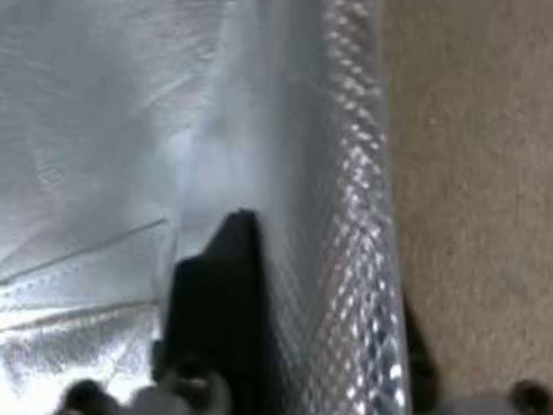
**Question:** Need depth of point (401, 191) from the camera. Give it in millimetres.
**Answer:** Roughly 371 mm.

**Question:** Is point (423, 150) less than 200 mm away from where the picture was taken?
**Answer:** No.

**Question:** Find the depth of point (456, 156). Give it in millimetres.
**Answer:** Roughly 392 mm.

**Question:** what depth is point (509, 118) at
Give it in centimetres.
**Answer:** Roughly 41.6 cm.

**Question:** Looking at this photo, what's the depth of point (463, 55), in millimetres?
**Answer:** Roughly 426 mm.

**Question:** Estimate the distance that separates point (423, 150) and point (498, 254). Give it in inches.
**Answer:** Roughly 2.8 in.

